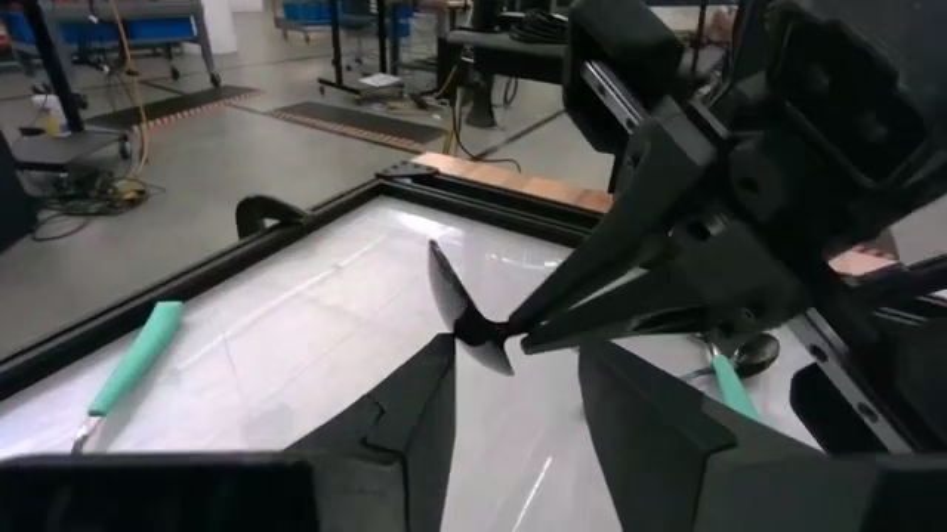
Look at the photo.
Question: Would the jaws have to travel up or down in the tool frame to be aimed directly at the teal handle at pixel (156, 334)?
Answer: Down

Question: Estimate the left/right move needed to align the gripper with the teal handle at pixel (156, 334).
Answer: Left by 24.2 centimetres

